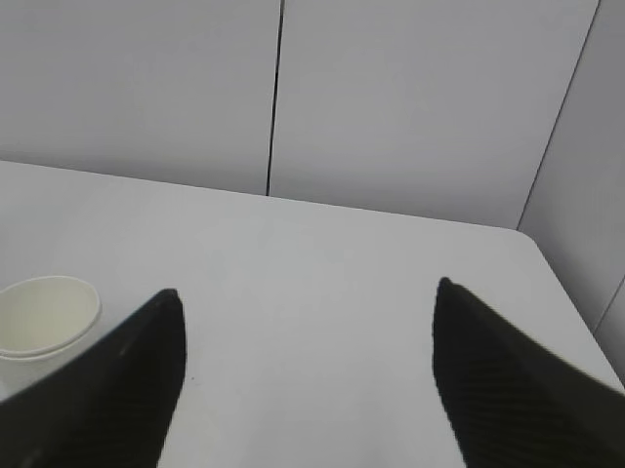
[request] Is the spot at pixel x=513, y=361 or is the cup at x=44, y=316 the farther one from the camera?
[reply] cup at x=44, y=316
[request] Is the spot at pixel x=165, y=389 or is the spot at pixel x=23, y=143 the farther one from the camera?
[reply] spot at pixel x=23, y=143
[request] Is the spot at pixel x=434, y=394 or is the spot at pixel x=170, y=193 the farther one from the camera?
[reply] spot at pixel x=170, y=193
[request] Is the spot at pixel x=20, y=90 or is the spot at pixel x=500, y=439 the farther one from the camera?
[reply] spot at pixel x=20, y=90
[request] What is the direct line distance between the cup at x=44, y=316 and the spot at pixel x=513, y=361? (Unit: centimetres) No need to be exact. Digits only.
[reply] 35
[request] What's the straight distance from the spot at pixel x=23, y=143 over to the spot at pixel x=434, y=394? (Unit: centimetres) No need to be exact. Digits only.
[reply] 63
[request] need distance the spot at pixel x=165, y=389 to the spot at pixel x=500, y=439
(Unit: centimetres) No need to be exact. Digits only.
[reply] 7
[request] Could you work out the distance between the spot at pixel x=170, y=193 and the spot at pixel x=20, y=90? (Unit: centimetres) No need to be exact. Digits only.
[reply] 24
